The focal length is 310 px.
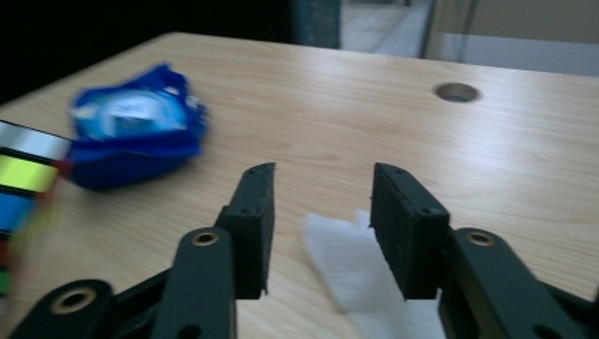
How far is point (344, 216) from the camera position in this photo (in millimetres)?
232

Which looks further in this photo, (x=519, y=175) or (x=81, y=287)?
(x=519, y=175)

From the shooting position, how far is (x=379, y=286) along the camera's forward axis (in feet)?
0.62

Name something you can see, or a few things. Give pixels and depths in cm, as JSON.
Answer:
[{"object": "white wipe", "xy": [356, 271], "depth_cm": 19.8}]

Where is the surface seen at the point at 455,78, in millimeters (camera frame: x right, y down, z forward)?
(197, -114, 384)

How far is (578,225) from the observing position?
20.9 centimetres

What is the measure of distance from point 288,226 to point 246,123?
156 mm

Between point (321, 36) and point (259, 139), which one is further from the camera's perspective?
point (321, 36)

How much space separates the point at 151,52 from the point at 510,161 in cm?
56.6

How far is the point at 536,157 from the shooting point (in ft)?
0.86

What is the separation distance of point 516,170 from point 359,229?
0.484 ft

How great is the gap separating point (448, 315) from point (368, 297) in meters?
0.13

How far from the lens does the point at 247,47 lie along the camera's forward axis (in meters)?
0.53

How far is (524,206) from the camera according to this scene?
0.737 ft

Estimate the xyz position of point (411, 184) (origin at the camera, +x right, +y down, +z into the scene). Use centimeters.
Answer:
(3.2, 0.4, 8.6)

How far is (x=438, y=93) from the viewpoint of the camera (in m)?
0.36

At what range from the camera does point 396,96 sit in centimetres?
36.0

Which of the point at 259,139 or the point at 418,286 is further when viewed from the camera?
the point at 259,139
